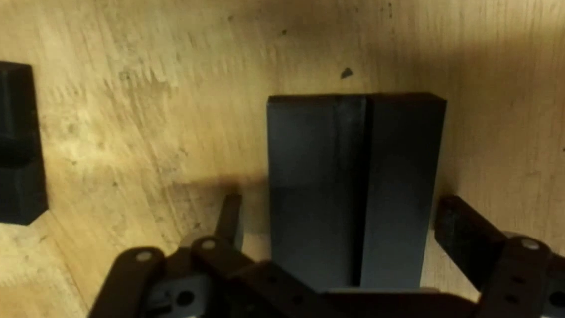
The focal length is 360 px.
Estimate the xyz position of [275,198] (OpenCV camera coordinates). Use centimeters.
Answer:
(-0.3, 1.6, 14.5)

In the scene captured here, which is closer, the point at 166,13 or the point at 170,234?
the point at 166,13

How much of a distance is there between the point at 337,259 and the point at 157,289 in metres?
0.079

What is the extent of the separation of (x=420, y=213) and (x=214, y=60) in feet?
0.329

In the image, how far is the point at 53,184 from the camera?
6.21 inches

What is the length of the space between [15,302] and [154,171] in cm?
10.9

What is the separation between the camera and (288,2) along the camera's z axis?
0.428 feet

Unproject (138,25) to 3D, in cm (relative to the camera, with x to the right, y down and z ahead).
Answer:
(-5.3, -4.9, 13.3)

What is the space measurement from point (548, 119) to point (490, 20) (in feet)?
0.156

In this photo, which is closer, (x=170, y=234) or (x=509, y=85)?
(x=509, y=85)

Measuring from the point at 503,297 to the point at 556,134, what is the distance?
0.097m

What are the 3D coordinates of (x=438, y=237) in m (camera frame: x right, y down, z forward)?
(0.069, 0.035, 0.162)

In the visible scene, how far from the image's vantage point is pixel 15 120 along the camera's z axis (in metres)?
0.134

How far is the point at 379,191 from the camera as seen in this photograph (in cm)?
14.2

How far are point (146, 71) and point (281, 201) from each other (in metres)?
0.073

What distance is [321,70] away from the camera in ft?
0.457

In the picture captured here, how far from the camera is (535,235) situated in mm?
167

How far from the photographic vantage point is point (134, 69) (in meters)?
0.139

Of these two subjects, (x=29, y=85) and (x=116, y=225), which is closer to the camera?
(x=29, y=85)

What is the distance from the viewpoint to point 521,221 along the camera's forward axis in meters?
0.164

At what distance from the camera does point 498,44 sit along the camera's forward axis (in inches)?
5.36
